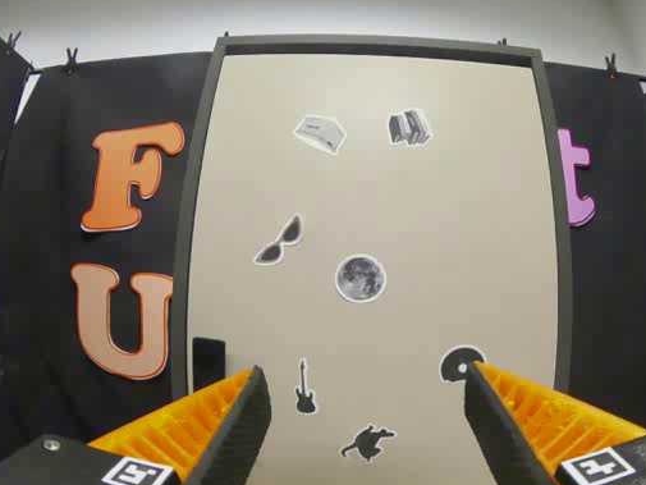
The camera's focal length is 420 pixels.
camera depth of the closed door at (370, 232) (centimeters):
38.1
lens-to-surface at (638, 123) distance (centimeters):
97.7
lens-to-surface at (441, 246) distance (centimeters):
37.4
